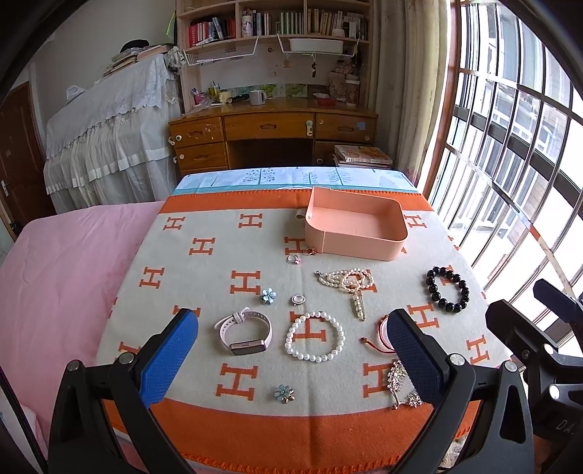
Query: For this image, determine the depth of pixel (x=346, y=342).
Result: around 26.1 cm
Query: Judging from the image, how far is pixel (x=245, y=136) from pixel (x=306, y=55)?
Result: around 80.8 cm
Query: How far off is pixel (x=468, y=271) from whoever took this picture?
Result: around 32.8 cm
Query: Estimate the distance between the camera and pixel (x=303, y=56).
Result: around 113.8 cm
Query: What's the depth of pixel (x=306, y=55) in this frame?
Result: around 113.2 cm
Query: For this image, determine the depth of pixel (x=245, y=136).
Result: around 111.0 cm
Query: Report the point-to-point distance between pixel (x=251, y=59) and pixel (x=346, y=342).
Result: around 173.0 cm
Query: Tell me if pixel (x=461, y=296) is nearer to the camera than 50 cm.
Result: yes
